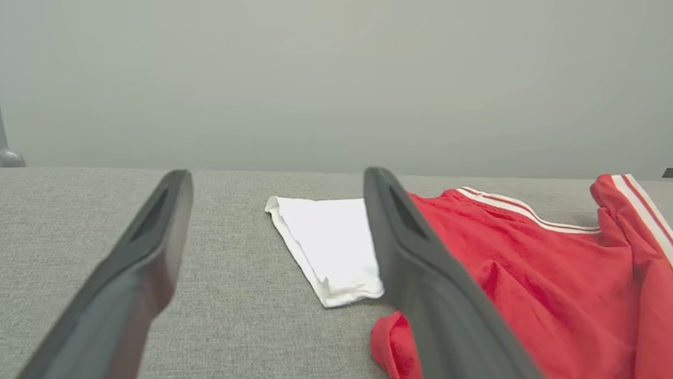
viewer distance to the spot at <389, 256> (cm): 9.3
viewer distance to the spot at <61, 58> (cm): 51.8
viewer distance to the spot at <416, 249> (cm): 8.8
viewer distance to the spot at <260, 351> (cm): 24.8
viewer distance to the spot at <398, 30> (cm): 58.7
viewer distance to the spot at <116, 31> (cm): 51.4
